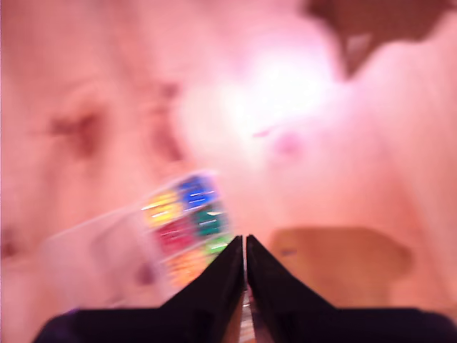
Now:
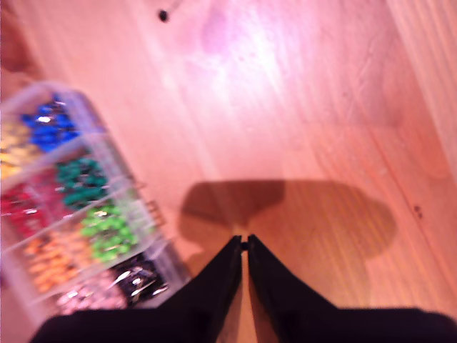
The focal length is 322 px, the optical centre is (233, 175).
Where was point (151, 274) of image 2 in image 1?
hidden
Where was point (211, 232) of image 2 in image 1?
[277, 258]
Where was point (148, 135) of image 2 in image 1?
[243, 198]
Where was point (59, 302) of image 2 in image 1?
hidden
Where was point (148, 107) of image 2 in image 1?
[244, 183]
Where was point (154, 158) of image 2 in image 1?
[246, 211]
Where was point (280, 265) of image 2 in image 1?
on the gripper
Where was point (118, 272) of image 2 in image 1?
hidden
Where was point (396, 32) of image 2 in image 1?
[389, 148]
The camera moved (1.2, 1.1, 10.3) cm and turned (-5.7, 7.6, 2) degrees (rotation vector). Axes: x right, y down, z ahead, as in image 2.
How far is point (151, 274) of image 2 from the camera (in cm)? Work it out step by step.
Match in image 1: hidden, so can't triangulate
Depth ≈ 14.0 cm
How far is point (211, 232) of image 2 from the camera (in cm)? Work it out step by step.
Match in image 1: (277, 258)
Lens distortion: small
Without the rotation = (277, 258) rotated by (5.7, -7.6, -2) degrees = (236, 223)
Shift in x = 236 - 211 = 25 px
Pixels from centre = 236 - 233 = 3 px
Depth = (focal length · move right - pixels from centre · move ahead) / shift = (322 · 1.2 - 3 · 10.3) / 25 = (386.4 - 30.9) / 25 = 355.5 / 25 = 14.2 cm
